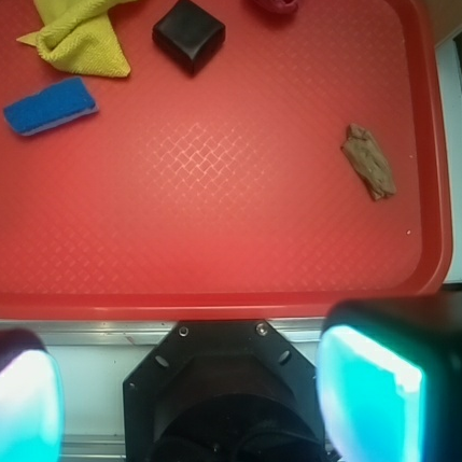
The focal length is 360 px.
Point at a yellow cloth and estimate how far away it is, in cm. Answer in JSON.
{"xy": [85, 23], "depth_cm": 26.3}
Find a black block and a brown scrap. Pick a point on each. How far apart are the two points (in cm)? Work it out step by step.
Black block: pixel (189, 35), depth: about 26.9 cm
Brown scrap: pixel (369, 162), depth: about 27.7 cm
Gap in the image plane: about 17.3 cm
Depth gap = 27.7 - 26.9 = 0.8 cm
Total distance = sqrt(gap in the image plane^2 + depth gap^2) = sqrt(17.3^2 + 0.8^2) = 17.3 cm
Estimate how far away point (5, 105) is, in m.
0.283
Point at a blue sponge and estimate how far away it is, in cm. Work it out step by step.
Location: (50, 107)
Edges: (9, 122), (89, 92)
Apparent size = sqrt((89 - 9)^2 + (122 - 92)^2) = 85 px
Real size: about 6.7 cm
Depth = focal length * real size / apparent size = 360 * 6.7 / 85 = 28.4 cm
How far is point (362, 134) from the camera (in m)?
0.280
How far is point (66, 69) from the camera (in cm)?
27.8
